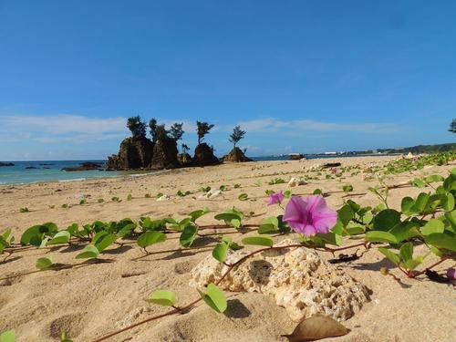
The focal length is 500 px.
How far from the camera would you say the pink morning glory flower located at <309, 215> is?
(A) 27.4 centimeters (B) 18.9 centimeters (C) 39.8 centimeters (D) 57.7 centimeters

(D) 57.7 centimeters

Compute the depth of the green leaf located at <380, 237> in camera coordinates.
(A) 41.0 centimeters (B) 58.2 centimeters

(B) 58.2 centimeters

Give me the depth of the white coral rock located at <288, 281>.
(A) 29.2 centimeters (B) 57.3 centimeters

(B) 57.3 centimeters

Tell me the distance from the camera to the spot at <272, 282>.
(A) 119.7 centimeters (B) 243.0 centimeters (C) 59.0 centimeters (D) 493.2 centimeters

(C) 59.0 centimeters

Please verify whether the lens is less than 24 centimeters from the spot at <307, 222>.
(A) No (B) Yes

(A) No

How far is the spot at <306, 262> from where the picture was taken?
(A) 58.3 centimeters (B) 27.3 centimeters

(A) 58.3 centimeters

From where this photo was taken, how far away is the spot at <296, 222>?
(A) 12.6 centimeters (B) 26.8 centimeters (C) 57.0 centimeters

(C) 57.0 centimeters

